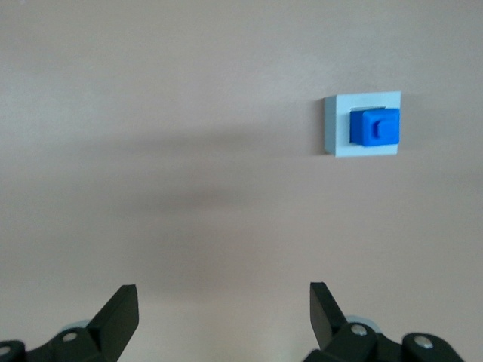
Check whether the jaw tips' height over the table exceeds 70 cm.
No
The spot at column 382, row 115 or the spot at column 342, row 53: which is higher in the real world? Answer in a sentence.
The one that's higher is the spot at column 382, row 115.
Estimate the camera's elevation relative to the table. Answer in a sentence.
The camera is 51.7 cm above the table.
